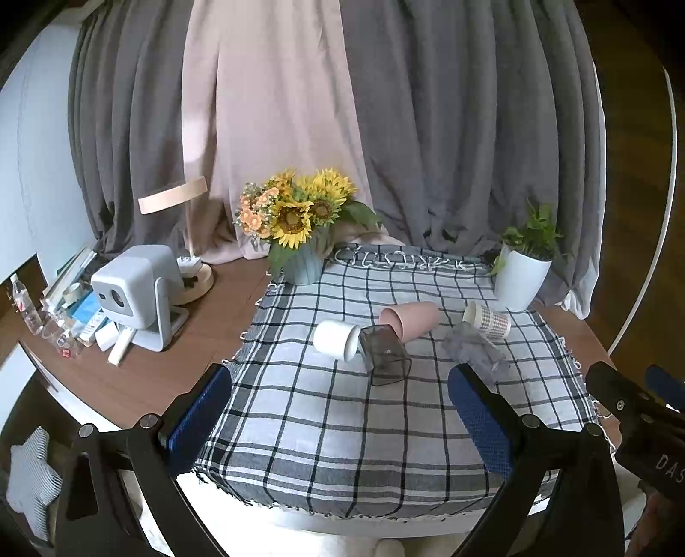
Could you check if the point at column 349, row 370 is closer to the camera than 80 centimeters? Answer yes or no.
Answer:
Yes.
How far back from the lens is the point at column 537, row 402, in cm?
Answer:
34.0 centimeters.
What is the depth value of the point at column 305, row 464, in cm?
Answer:
It's about 29.2 centimeters away.
does the point at column 399, row 169 sit further than 80 centimeters away from the lens
Answer yes or no.
Answer:
No.
Give me the range from the camera to the point at column 133, row 222. In cm, please.
Answer:
74.6 centimeters.
Estimate how far the point at column 430, row 119 lies from the point at column 399, row 169 in the physical scene. In cm, please.
Answer:
Straight line: 15.4 centimeters.
What is the distance between the camera and the point at column 430, row 119, in cm?
Answer:
Depth: 49.7 centimeters.
need distance the point at column 537, row 402 to the point at column 560, row 217
In cm, please.
Answer:
My estimate is 48.8 centimeters.
